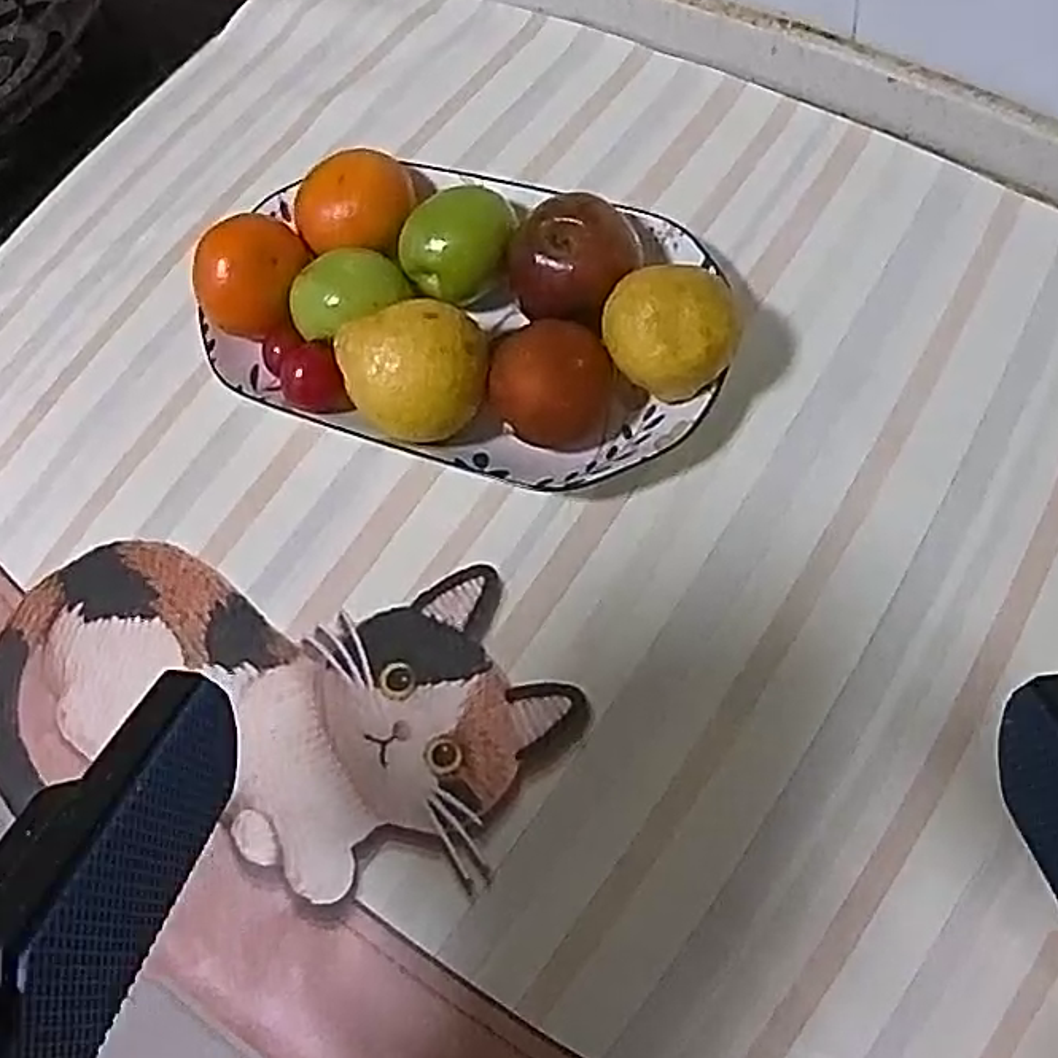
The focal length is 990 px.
Does the small brown round fruit located at <544, 371> span less than 0.02 m in width? Answer yes or no. No
From the small brown round fruit located at <544, 371>, in which camera directions and by how much does the fruit plate located at <651, 428> lie? Left/right, up/down, forward/back please. Give it in metres. Right 0.045 m, down 0.024 m and forward 0.031 m
